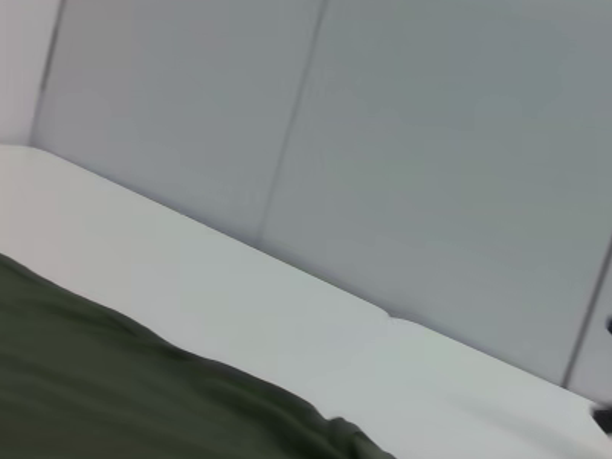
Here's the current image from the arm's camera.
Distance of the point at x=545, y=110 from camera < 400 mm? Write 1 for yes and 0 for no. 0
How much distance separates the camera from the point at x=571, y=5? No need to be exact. Roughly 872 mm.
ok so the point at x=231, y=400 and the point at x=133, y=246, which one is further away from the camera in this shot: The point at x=133, y=246.
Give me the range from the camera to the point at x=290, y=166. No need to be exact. Roughly 1042 mm.
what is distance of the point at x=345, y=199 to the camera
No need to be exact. Roughly 1008 mm.
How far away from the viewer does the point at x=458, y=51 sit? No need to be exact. Roughly 933 mm.
